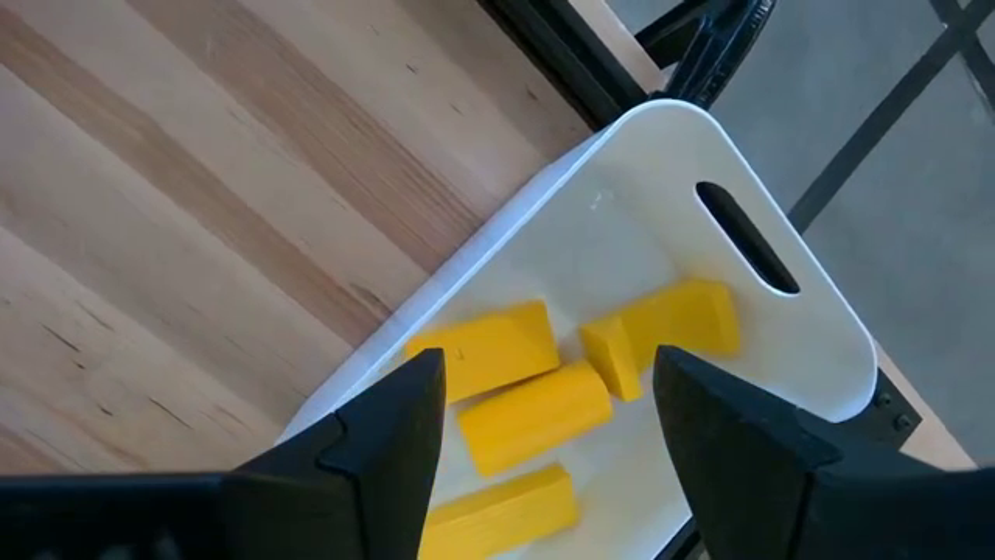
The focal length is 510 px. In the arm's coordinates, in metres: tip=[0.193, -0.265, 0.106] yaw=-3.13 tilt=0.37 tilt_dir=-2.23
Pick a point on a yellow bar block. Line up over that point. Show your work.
Yellow bar block: at (499, 347)
Going straight down, the gripper lands at: (468, 305)
Gap right in the image ≈ 0.011 m
Gap up in the image ≈ -0.017 m
Image right, in the arm's axes = (cos(yaw), sin(yaw)) = (cos(-3.13), sin(-3.13)) = (-1.000, -0.012)
Image up, in the arm's axes = (-sin(yaw), cos(yaw)) = (0.012, -1.000)
Move = gap right × image right + gap up × image up = 0.011 × (-1.000, -0.012) + (-0.017) × (0.012, -1.000) = (-0.011, 0.017) m
Goal = tip + move = (0.193, -0.265) + (-0.011, 0.017) = (0.182, -0.248) m
Distance to move = √((-0.011)² + 0.017²) = 0.02025 m
Lined up before moving (within 0.02 m)? 0.02025 ≥ 0.02, so no
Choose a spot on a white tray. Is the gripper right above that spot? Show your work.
White tray: at (607, 231)
Going straight down, the gripper lands at: (468, 305)
Gap right in the image ≈ 0.064 m
Gap up in the image ≈ 0.032 m
Image right, in the arm's axes = (cos(yaw), sin(yaw)) = (cos(-3.13), sin(-3.13)) = (-1.000, -0.012)
Image up, in the arm's axes = (-sin(yaw), cos(yaw)) = (0.012, -1.000)
Move = gap right × image right + gap up × image up = 0.064 × (-1.000, -0.012) + 0.032 × (0.012, -1.000) = (-0.064, -0.033) m
Goal = tip + move = (0.193, -0.265) + (-0.064, -0.033) = (0.129, -0.298) m
Distance to move = √((-0.064)² + (-0.033)²) = 0.072 m
Lined up (within 0.02 m)? 0.072 ≥ 0.02, so no
